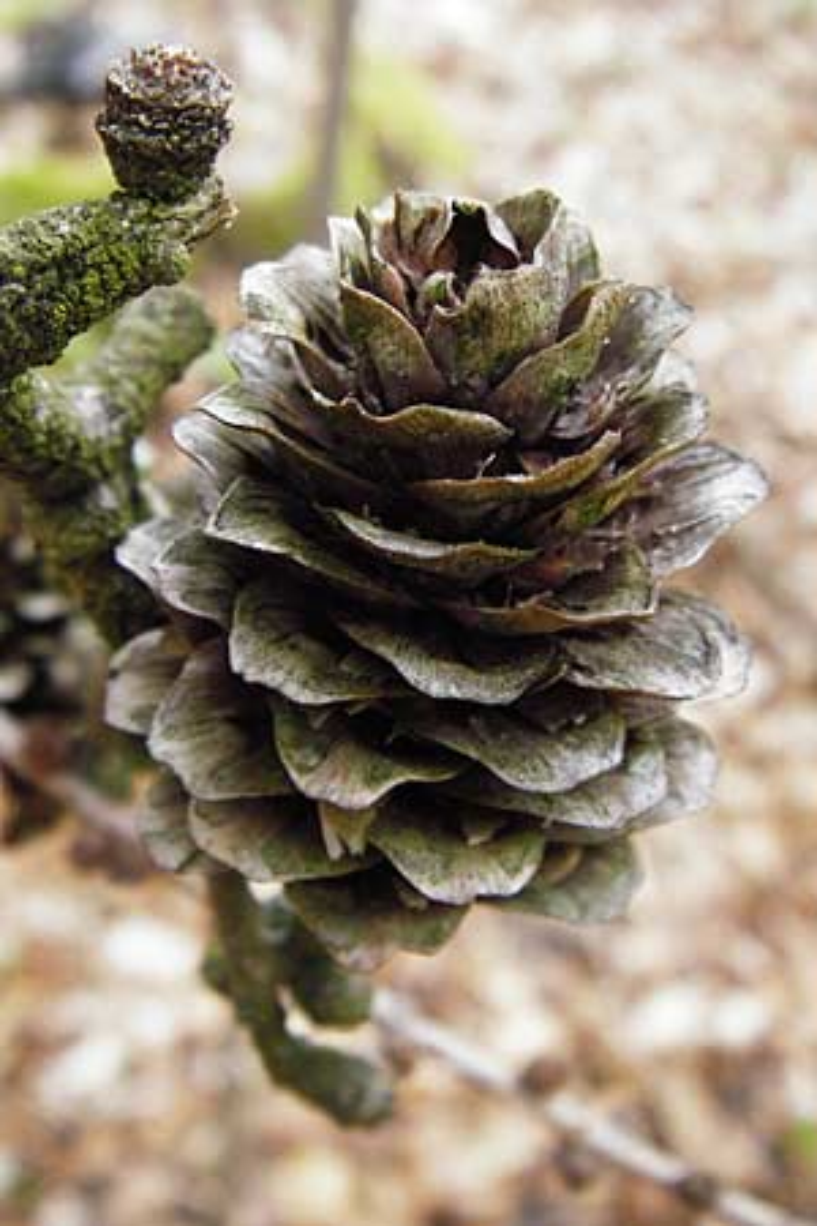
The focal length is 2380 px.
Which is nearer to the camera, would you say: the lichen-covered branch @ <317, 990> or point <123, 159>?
point <123, 159>
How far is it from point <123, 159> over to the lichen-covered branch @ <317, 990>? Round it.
4 cm
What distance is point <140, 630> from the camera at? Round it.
8 cm
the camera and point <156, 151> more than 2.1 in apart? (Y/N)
Y
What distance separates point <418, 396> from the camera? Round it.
8 cm
